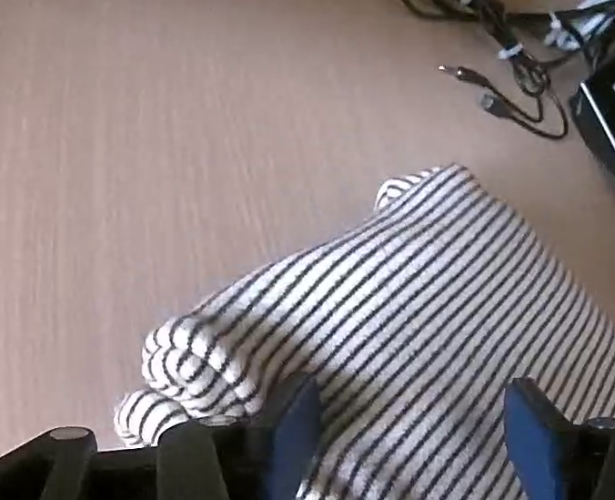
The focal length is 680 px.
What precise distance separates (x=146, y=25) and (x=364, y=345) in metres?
0.175

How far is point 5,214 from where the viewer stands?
191 mm

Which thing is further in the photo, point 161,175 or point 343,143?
point 343,143

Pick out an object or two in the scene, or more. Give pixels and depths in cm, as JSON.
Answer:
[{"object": "black-and-white striped garment", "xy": [407, 321], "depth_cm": 16.8}]

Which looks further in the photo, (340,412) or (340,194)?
(340,194)

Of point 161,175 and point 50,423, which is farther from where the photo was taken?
point 161,175

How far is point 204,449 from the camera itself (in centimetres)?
9.3

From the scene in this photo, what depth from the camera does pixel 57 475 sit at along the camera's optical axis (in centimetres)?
8.4

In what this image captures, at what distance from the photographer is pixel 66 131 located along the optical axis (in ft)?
0.715

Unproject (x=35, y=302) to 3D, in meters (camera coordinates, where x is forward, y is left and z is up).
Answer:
(0.184, 0.079, -0.015)

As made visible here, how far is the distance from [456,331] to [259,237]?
9.4 cm

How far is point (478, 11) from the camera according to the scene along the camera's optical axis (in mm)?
424

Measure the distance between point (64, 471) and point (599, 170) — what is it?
44.1 centimetres

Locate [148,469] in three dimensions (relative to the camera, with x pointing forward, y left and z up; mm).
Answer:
(93, 24, -32)

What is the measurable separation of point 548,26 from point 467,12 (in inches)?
2.78

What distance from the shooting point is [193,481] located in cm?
8.4

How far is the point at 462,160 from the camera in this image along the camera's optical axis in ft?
1.138

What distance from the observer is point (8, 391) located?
0.167 meters
